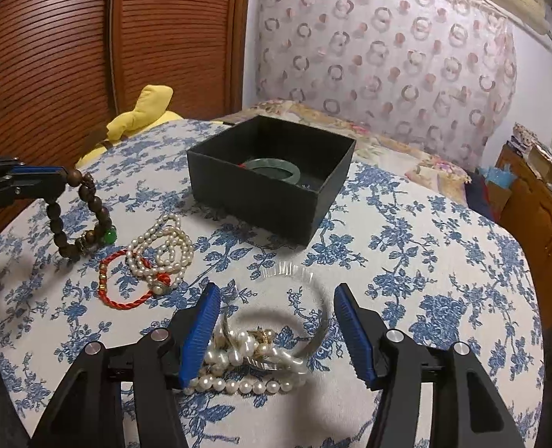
Operator: I'm trying to figure out if the spot at pixel column 253, row 265 or the spot at pixel column 151, row 333 is closer to the camera. Which?
Robot: the spot at pixel column 151, row 333
Operator: What's the straight distance from the spot at pixel column 408, row 150 over to the spot at pixel column 374, row 175?
Robot: 1103 millimeters
Operator: Estimate the distance from the camera to the spot at pixel column 259, row 434.
Robot: 94 millimeters
Operator: need distance the spot at pixel column 82, row 144 to the spot at pixel column 151, row 333
Robot: 933 millimeters
Operator: Estimate the real-world distance between the spot at pixel column 259, row 434 and the spot at pixel column 145, row 127.
Robot: 748 millimeters
Operator: Let me know the depth of the spot at pixel column 374, row 175.
Robot: 299 millimeters
Operator: What distance is the spot at pixel column 145, row 127 from the camera at?
Robot: 595 millimeters
